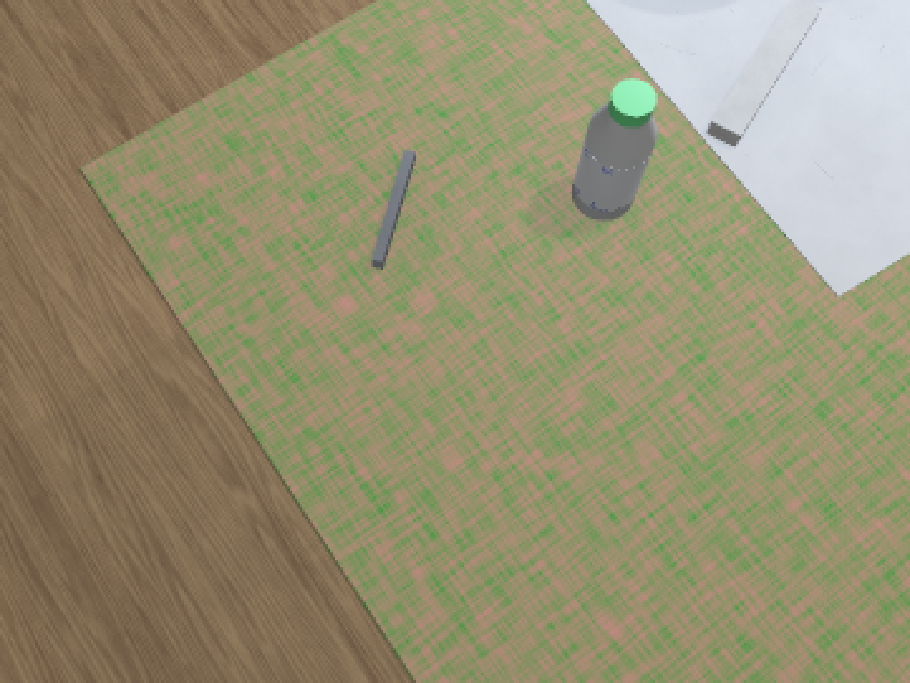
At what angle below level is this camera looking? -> 69 deg
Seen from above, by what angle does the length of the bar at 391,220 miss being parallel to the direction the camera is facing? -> 10 deg
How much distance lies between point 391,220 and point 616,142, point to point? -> 17.8 cm
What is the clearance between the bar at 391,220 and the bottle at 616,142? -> 12.5 cm
